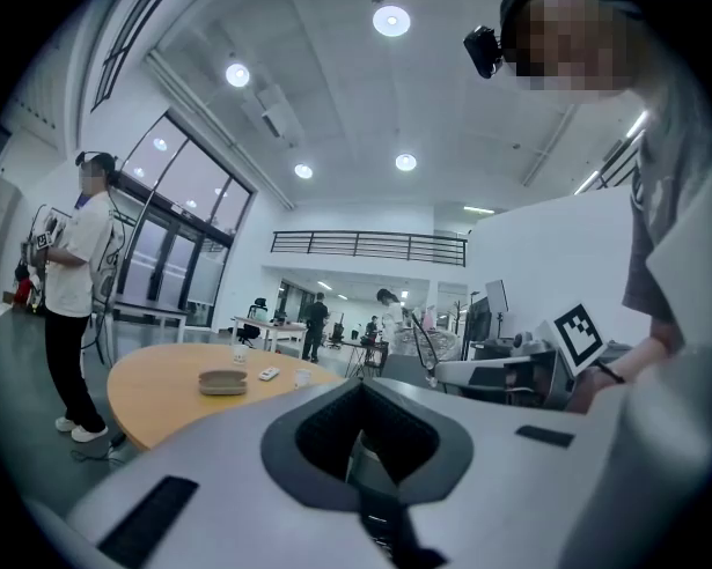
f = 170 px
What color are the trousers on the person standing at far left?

Black

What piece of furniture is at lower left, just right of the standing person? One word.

Table

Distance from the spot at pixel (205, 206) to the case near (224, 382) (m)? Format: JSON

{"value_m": 5.15}

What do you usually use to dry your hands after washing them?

A towel

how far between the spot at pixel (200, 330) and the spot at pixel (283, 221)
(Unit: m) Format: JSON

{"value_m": 4.33}

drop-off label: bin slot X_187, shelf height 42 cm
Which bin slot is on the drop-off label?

X_187

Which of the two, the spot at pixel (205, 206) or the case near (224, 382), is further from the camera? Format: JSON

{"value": "spot at pixel (205, 206)"}

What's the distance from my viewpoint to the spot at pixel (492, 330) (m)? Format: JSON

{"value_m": 1.95}

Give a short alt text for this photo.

Fisheye view of people working in a robotics lab

